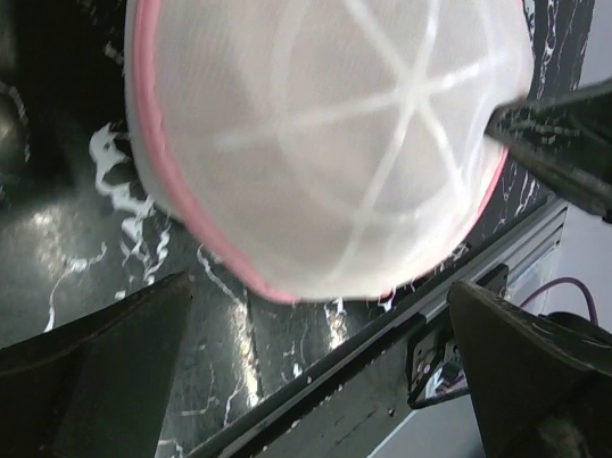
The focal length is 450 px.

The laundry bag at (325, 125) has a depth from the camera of 0.154 m.
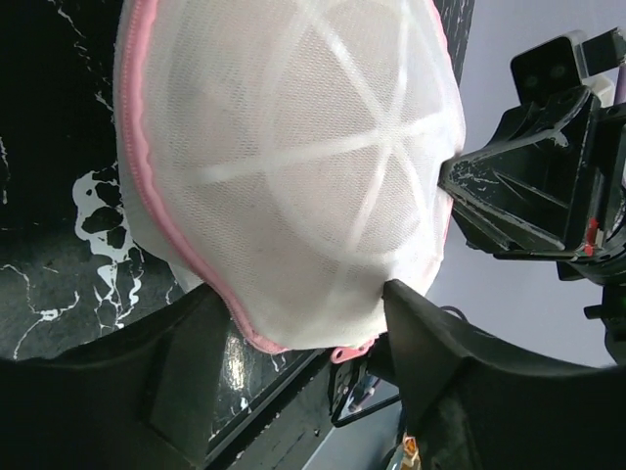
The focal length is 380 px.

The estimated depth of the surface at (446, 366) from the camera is 0.080 m.
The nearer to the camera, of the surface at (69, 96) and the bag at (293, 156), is the bag at (293, 156).
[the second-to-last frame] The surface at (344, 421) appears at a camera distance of 0.386 m.
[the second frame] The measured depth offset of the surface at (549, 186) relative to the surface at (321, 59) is 0.102 m.
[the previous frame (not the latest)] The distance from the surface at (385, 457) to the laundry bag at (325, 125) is 0.432 m.
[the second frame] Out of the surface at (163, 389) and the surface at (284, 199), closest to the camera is the surface at (163, 389).
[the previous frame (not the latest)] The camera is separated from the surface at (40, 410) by 0.073 m.
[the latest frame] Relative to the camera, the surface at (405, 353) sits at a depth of 0.113 m.
